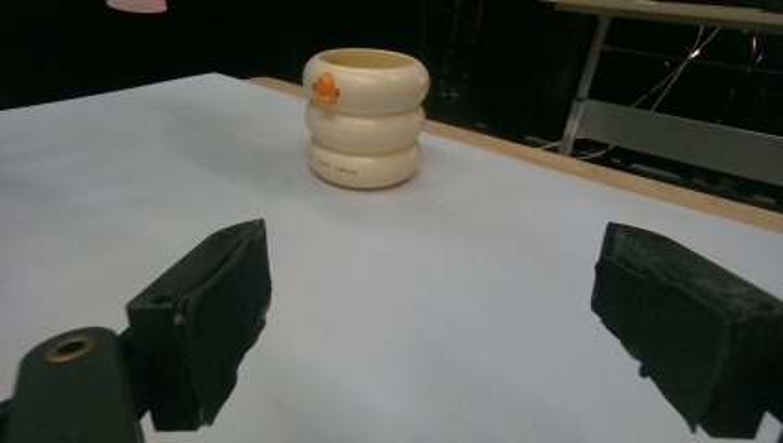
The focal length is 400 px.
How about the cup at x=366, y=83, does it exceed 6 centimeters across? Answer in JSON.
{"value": true}
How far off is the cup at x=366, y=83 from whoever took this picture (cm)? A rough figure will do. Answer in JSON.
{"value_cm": 29}
